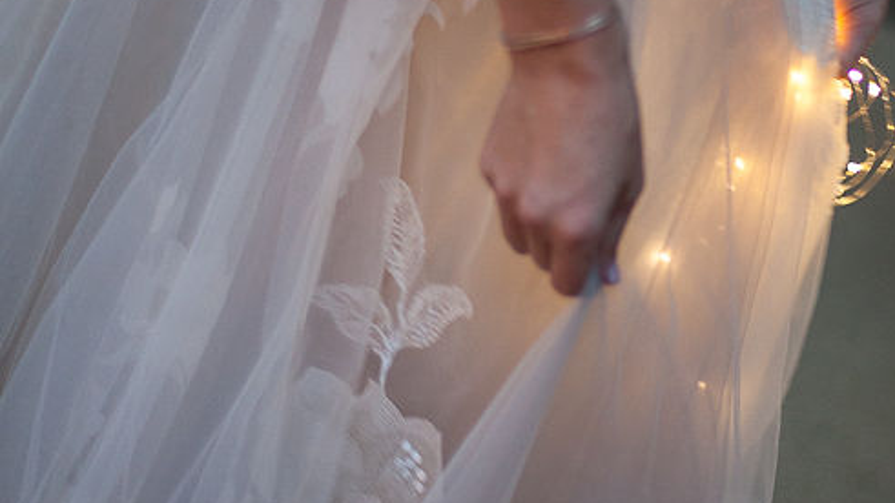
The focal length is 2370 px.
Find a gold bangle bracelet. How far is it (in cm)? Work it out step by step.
Pixel: (558, 33)
Opposite edges: (504, 46), (615, 20)
Span in pixels = √((615 - 504)² + (46 - 20)²) = 114 px
True span ≈ 5.3 cm
Distance from the camera = focal length × true span / span in pixels = 2370 × 5.3 / 114 = 110.2 cm
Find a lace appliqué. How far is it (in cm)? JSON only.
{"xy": [372, 414], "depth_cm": 122.0}
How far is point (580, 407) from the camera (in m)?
1.23
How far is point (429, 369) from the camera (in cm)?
123.0
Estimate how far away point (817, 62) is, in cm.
126.2
